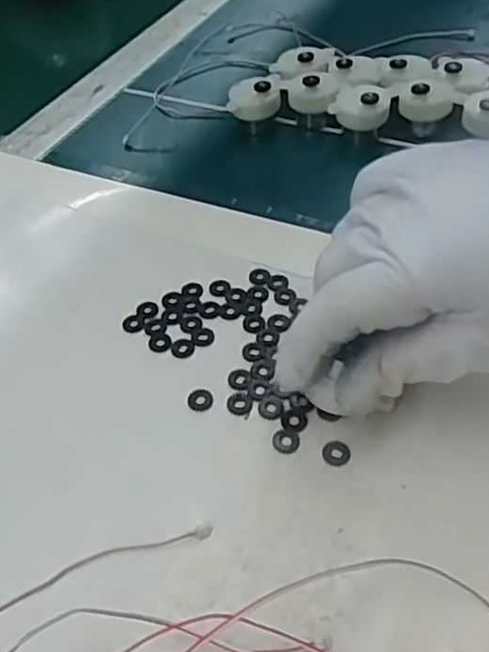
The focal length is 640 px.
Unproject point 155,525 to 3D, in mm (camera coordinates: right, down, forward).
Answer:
(-33, 74, 240)

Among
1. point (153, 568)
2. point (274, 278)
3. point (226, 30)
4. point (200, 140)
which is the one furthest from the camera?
point (226, 30)

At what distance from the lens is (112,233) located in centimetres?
35.2

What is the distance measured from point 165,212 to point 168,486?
168 mm

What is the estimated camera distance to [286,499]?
24.5cm

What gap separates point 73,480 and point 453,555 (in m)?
0.14

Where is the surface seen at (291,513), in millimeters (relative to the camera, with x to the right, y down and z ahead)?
(18, 70, 241)

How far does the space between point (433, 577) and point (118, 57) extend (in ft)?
1.42

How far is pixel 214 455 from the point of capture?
0.846ft

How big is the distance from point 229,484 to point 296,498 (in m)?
0.03

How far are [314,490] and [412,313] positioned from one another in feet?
0.26

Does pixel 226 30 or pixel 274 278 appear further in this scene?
pixel 226 30

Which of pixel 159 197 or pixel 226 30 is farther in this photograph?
pixel 226 30

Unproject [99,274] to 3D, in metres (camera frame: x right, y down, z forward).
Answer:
(-0.075, -0.027, 0.332)

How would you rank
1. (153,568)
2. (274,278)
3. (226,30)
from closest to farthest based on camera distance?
(153,568), (274,278), (226,30)

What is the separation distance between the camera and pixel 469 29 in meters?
0.47

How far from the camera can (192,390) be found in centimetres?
27.8

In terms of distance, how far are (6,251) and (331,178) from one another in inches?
7.49

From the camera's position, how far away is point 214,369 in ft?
0.93

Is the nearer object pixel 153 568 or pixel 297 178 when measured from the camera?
pixel 153 568

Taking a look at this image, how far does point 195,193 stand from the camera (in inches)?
14.61

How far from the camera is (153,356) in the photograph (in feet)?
0.96

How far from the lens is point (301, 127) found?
41.0 cm
